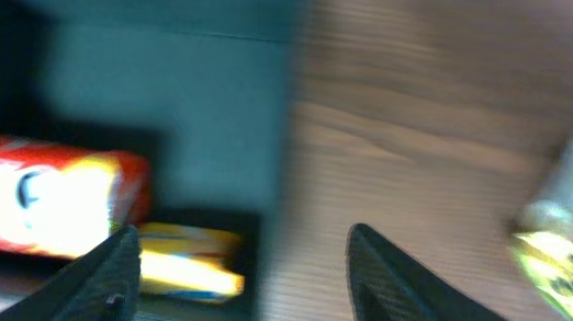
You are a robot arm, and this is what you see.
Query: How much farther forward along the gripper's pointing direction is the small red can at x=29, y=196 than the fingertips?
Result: 0.085 m
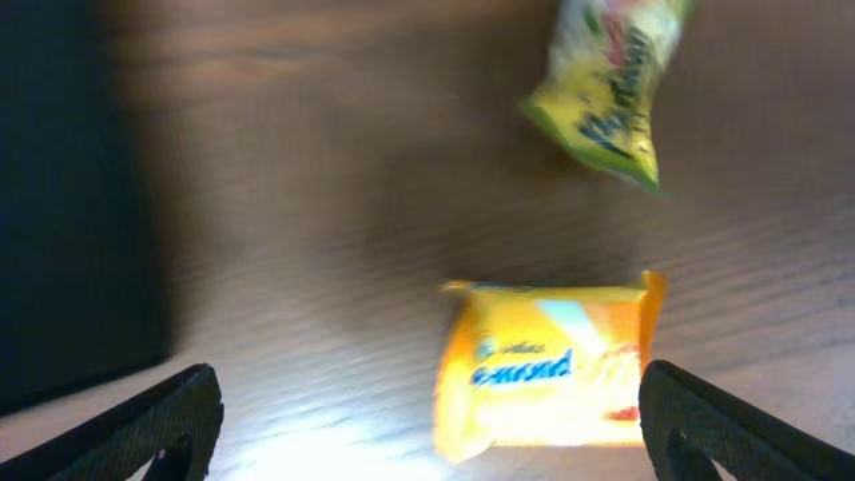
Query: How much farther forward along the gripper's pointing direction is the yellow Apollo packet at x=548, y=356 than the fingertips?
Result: 0.042 m
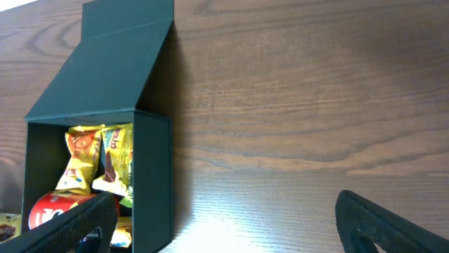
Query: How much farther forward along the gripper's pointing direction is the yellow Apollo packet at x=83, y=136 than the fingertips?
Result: 0.249 m
